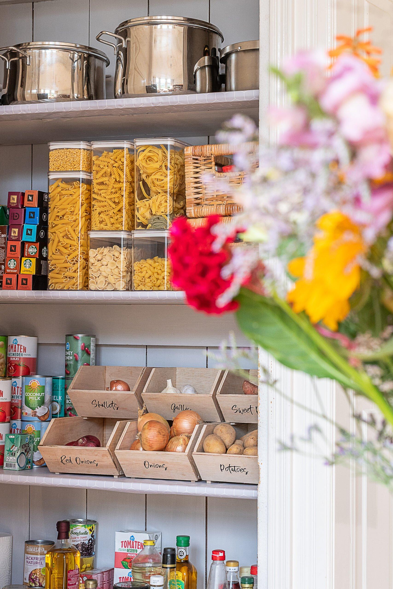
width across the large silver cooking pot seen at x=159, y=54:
0.27 m.
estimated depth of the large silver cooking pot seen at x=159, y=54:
2.37 m.
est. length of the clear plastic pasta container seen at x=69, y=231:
0.29 m.
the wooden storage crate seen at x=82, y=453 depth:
2.38 m.
